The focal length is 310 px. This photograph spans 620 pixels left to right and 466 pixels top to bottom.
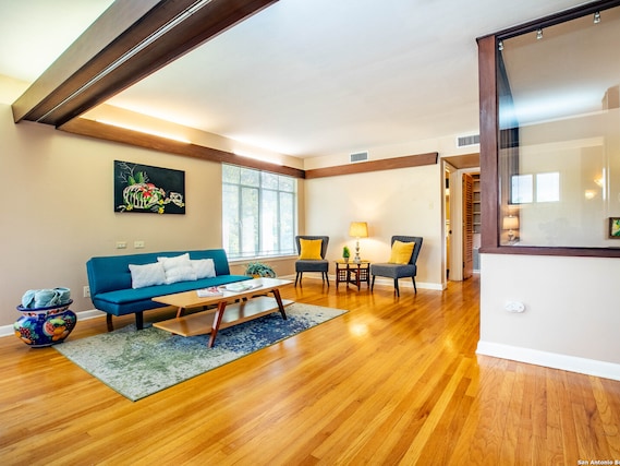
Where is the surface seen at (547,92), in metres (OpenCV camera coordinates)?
(2.37, -1.40, 2.97)

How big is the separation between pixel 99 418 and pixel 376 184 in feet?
17.9

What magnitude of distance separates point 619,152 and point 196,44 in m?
3.38

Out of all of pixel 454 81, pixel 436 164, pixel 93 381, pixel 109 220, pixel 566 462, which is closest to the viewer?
pixel 566 462

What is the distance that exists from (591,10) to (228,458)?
3.72 metres

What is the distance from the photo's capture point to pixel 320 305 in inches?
175

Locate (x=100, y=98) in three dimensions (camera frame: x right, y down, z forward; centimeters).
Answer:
(-189, -122, 288)

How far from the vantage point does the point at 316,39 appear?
104 inches

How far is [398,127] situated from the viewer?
490cm

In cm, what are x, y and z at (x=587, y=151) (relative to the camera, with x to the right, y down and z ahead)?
(244, -72, 261)

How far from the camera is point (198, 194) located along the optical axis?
5.12m

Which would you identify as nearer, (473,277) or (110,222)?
(110,222)

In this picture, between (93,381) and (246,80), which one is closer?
(93,381)

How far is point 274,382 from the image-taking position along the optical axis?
221cm

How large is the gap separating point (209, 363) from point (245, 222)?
12.0 feet

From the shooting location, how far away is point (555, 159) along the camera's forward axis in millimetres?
2728

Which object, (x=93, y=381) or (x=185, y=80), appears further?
(x=185, y=80)

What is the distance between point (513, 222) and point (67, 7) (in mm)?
3922

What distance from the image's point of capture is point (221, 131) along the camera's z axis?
17.1 feet

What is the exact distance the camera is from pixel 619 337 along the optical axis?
6.92 ft

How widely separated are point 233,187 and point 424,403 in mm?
4786

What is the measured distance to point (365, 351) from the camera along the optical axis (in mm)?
2722

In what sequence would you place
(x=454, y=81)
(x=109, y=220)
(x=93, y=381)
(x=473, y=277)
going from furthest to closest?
(x=473, y=277)
(x=109, y=220)
(x=454, y=81)
(x=93, y=381)
